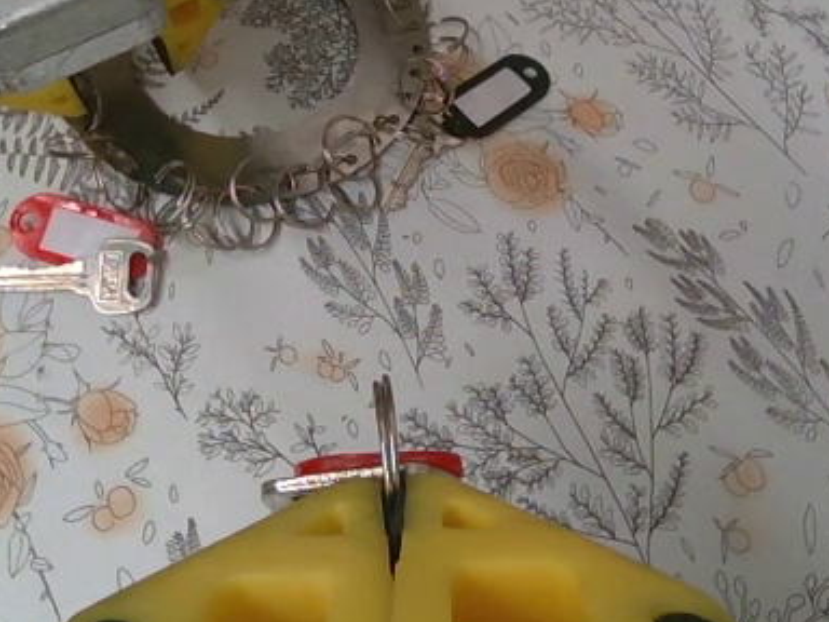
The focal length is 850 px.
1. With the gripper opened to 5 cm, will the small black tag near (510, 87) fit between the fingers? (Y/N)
Y
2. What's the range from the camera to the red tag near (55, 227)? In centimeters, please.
It's 27.8 cm away.
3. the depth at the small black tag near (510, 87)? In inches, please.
It's 12.5 in away.
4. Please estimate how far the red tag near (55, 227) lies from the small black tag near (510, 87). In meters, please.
About 0.170 m apart.
